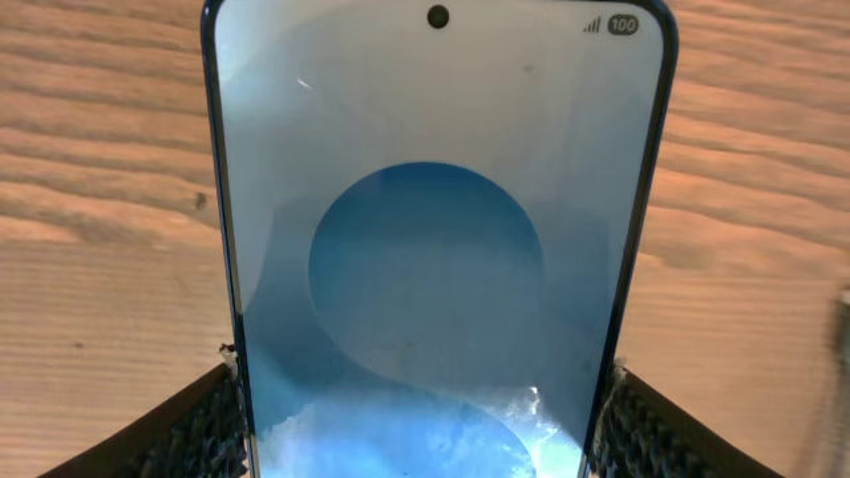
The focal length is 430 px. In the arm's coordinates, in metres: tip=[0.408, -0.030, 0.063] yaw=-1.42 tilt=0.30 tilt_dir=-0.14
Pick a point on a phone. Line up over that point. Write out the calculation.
Phone: pixel (438, 128)
Where the gripper would land: (424, 391)
Error right in the picture ≈ 0.001 m
Error up in the picture ≈ 0.055 m
Picture right, in the arm's axes = (cos(yaw), sin(yaw)) = (cos(-1.42), sin(-1.42)) = (0.150, -0.989)
Picture up, in the arm's axes = (-sin(yaw), cos(yaw)) = (0.989, 0.150)
Move = error right × picture right + error up × picture up = 0.001 × (0.150, -0.989) + 0.055 × (0.989, 0.150) = (0.055, 0.007) m
Target = tip + move = (0.408, -0.030) + (0.055, 0.007) = (0.463, -0.023) m
Distance to move = √(0.055² + 0.007²) = 0.055 m
Lined up already (within 0.02 m)? 0.055 ≥ 0.02, so no
